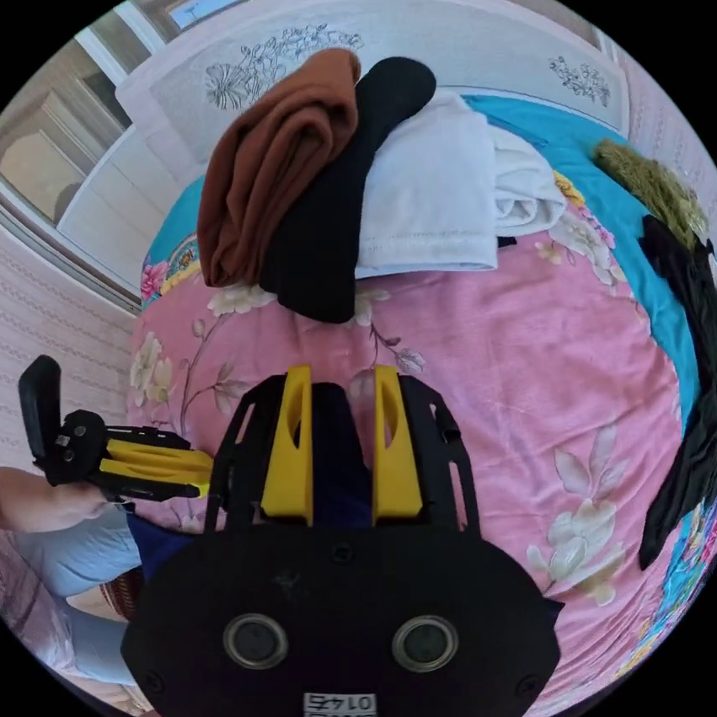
Q: Is point (329,535) nearer to the camera than point (234,167), or the other way round?
A: point (329,535)
Q: Point (419,457) and point (432,256): which is further from the camera?
A: point (432,256)
Q: Estimate how far point (329,535) lies from point (234,167) in the physical scene.
A: 22.5 cm
Q: depth from camera for point (200,343)
A: 24.6 cm
Q: Is distance camera to point (296,342) smaller than 50 cm? Write 1 for yes and 0 for no.
A: 1
